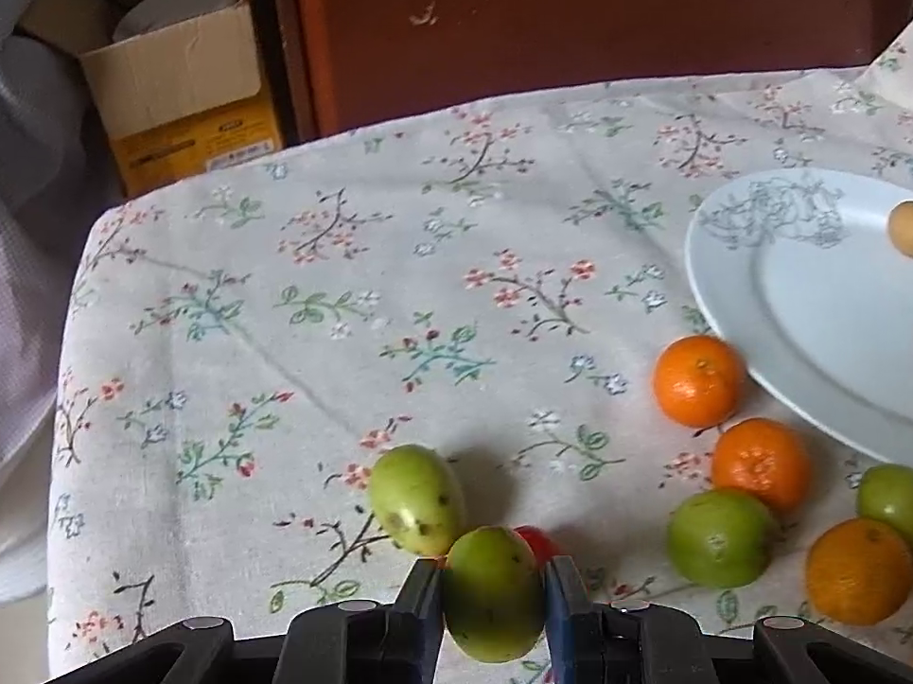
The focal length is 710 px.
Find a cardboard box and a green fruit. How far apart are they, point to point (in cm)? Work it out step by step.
Cardboard box: at (178, 65), depth ≈ 40.9 cm
Green fruit: at (495, 592), depth ≈ 14.2 cm
Difference across the image ≈ 35.1 cm
Depth difference = 40.9 − 14.2 = 26.7 cm
Straight-line distance = √(difference across the image² + depth difference²) = √(35.1² + 26.7²) = 44.1 cm
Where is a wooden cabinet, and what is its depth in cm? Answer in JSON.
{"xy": [594, 8], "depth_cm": 35.7}
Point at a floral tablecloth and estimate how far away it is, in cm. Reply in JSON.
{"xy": [329, 283], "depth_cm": 29.8}
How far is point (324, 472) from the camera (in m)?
0.234
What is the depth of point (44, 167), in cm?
40.0
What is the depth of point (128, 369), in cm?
26.2
